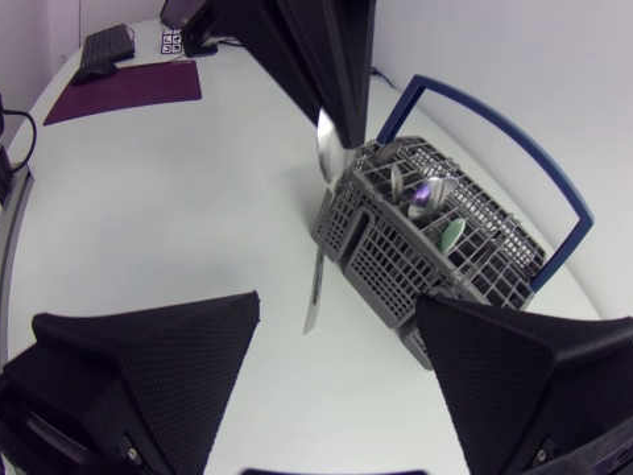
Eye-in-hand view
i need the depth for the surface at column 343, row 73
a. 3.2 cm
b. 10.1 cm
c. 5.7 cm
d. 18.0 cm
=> b
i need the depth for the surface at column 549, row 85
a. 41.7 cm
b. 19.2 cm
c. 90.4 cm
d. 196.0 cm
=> a
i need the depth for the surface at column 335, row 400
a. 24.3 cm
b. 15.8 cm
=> a
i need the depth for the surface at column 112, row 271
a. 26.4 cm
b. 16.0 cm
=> a
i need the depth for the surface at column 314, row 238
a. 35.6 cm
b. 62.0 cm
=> a
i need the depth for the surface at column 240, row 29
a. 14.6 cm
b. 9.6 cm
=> b
